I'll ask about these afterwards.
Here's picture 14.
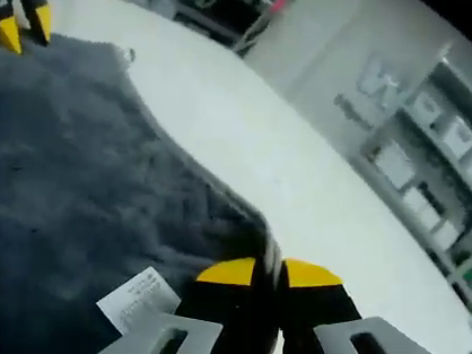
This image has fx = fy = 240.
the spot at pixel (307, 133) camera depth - 0.721 m.
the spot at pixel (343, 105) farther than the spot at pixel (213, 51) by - 1.535 m.
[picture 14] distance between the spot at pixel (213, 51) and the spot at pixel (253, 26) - 2.022 m.
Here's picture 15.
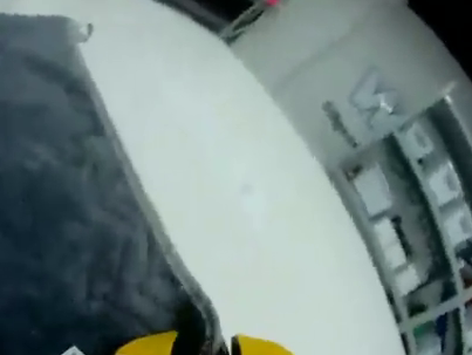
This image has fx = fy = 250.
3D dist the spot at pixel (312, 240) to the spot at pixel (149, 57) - 0.347 m.
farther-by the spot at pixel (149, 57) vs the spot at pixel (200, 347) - 0.213 m.
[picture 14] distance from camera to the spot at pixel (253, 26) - 2.325 m.
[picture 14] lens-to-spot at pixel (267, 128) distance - 0.480 m.
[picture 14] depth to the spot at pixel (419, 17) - 1.600 m.
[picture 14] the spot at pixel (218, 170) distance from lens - 0.261 m.
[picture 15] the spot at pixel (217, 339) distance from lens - 0.094 m.
